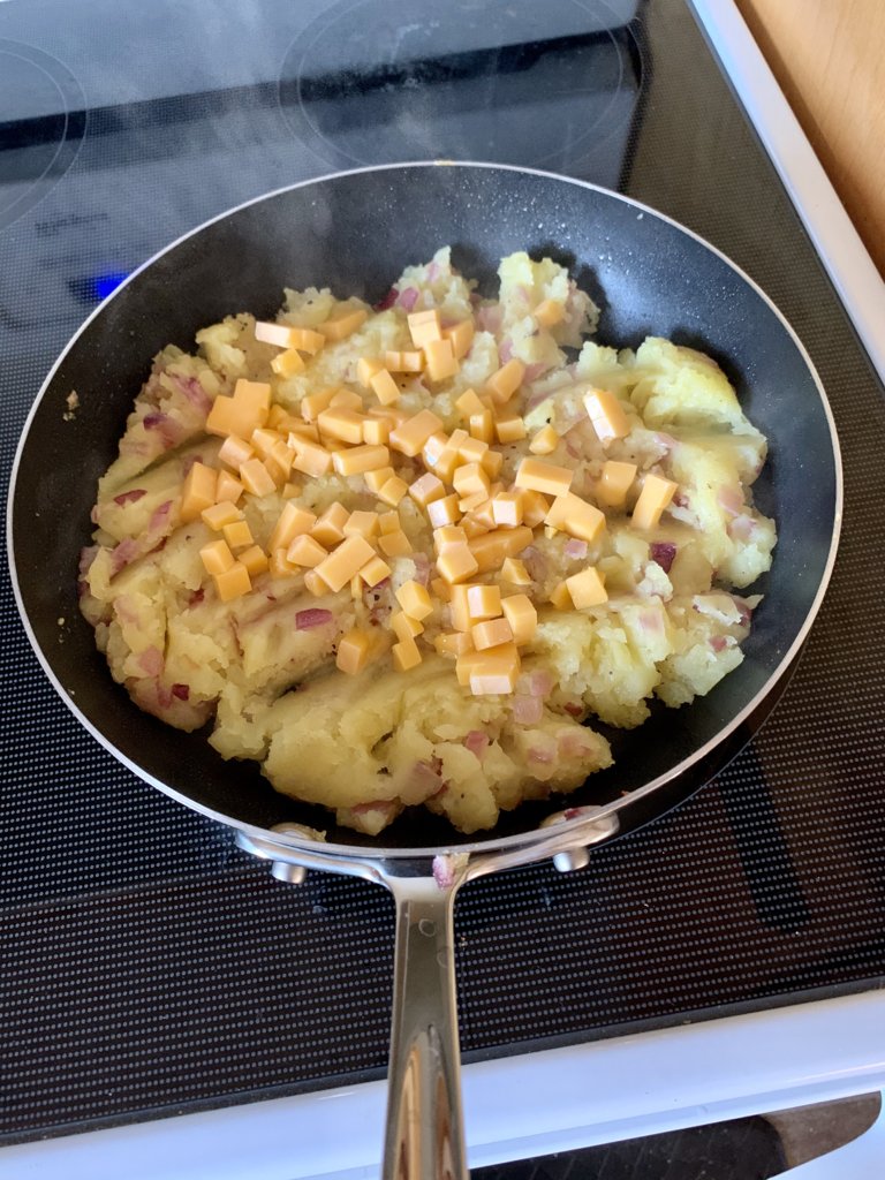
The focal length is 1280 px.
- For a 150 mm opening, is the mashed potato narrow enough?
= No.
- depth from camera for the mashed potato
Measure in millimetres. Number only.
= 409
